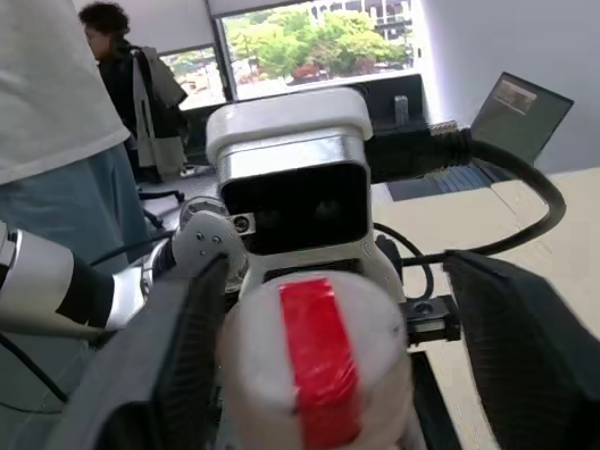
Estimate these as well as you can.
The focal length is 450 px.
Input: Report the depth value at the surface at (531,343). Tell me briefly.
Output: Depth: 70 mm.
Input: For the surface at (192,390) and the surface at (78,292), which is farther from the camera? Answer in a sentence.
Output: The surface at (78,292), it's more distant.
Input: Now determine: the surface at (241,158) or the surface at (40,77), which is farther from the camera? Answer in a sentence.
Output: The surface at (40,77) is deeper.
Input: What depth does the camera see the surface at (122,317) at? Tell me briefly.
Output: Close to 346 mm.
Input: Distance of the surface at (340,409) from the lens? Tell me briefly.
Output: Roughly 78 mm.
Input: How far are the surface at (340,409) and the surface at (241,158) from each other? Tell me briefly.
Output: roughly 64 mm
